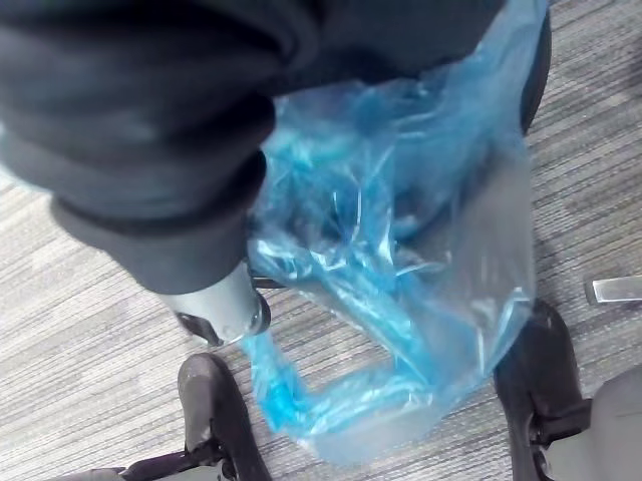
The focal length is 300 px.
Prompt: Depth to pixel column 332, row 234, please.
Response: Roughly 13.3 cm.

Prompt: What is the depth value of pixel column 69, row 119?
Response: Roughly 3.8 cm.

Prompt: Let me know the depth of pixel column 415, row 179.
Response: Roughly 13.6 cm.

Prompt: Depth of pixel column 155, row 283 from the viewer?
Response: Roughly 7.4 cm.

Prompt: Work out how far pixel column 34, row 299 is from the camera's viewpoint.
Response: Roughly 54.1 cm.

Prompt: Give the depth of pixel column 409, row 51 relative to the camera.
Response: Roughly 5.4 cm.

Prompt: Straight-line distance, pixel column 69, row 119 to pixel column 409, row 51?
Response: Roughly 5.4 cm.

